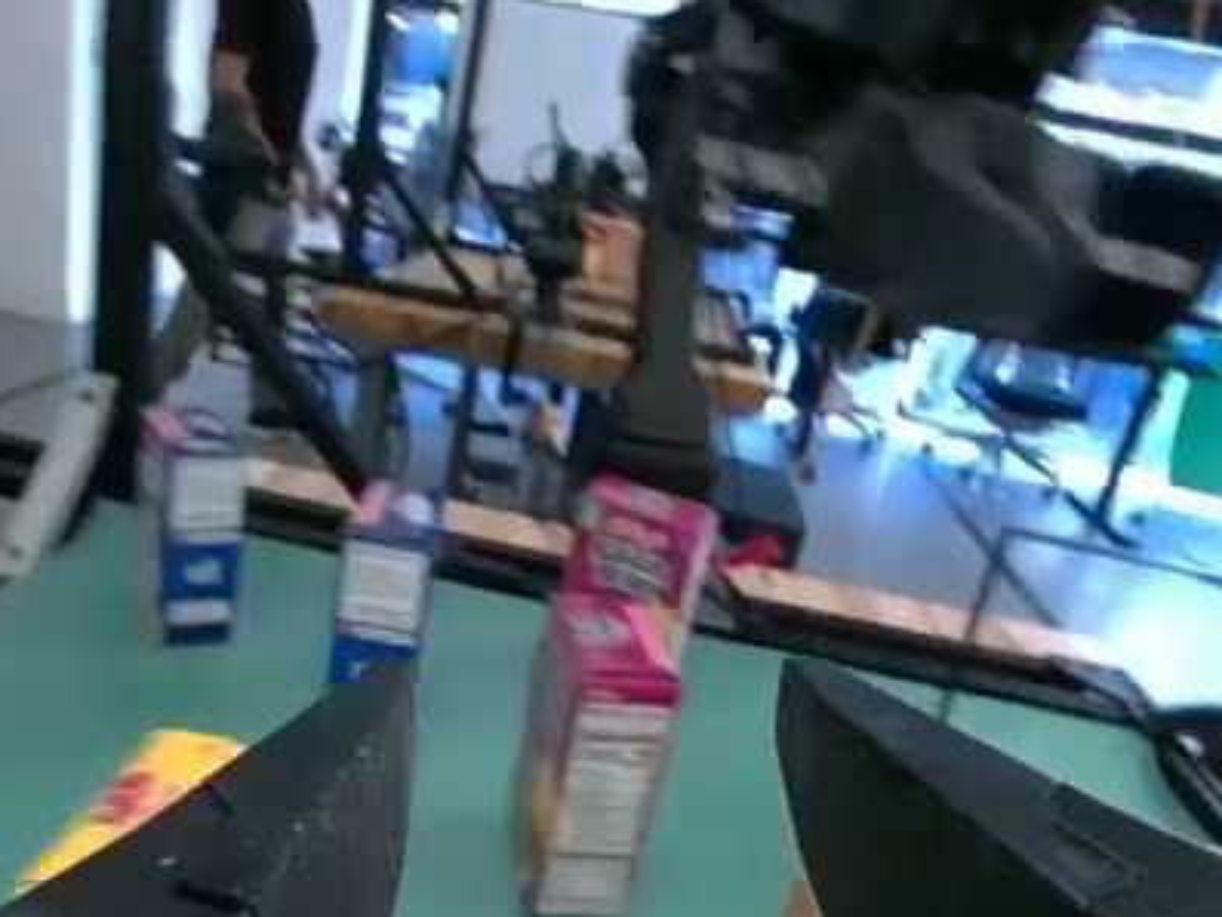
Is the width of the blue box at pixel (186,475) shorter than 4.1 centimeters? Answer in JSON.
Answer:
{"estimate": false}
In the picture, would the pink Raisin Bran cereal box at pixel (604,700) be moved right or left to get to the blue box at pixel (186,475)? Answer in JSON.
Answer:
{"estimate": "left"}
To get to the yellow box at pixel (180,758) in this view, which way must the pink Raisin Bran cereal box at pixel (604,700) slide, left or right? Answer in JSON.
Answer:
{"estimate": "left"}
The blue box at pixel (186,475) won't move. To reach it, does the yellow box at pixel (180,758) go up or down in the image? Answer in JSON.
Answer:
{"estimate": "up"}
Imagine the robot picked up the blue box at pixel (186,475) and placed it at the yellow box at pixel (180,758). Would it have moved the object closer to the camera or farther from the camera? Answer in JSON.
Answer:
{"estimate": "closer"}
